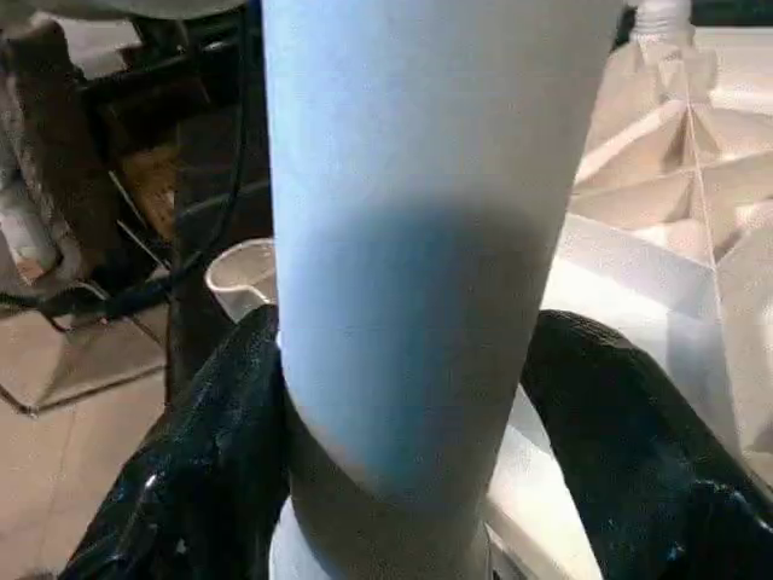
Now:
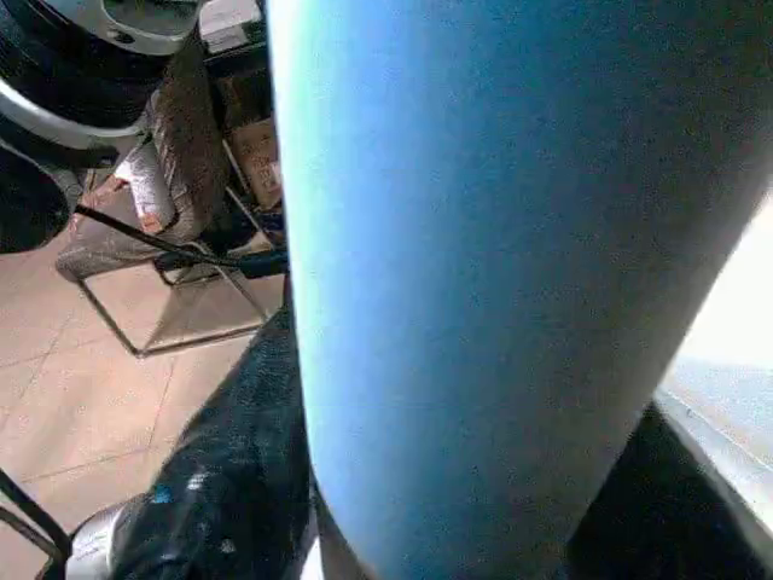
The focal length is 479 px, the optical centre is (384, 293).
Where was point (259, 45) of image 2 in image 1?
[144, 69]
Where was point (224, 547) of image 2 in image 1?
on the gripper
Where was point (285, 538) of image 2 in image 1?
on the gripper
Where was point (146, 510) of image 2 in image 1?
on the gripper
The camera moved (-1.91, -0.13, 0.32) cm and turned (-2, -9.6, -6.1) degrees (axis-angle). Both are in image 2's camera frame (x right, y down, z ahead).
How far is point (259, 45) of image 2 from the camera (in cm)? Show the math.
Match in image 1: (144, 69)
Lens distortion: small
Without the rotation = (144, 69) rotated by (2, 9.6, 6.1) degrees = (258, 44)
Shift in x = 258 − 259 = -1 px, too small to triangulate
Depth by eye ≈ 156.9 cm
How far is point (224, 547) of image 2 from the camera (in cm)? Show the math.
Match in image 1: it moves with the camera, so can't triangulate
Depth by eye ≈ 5.5 cm
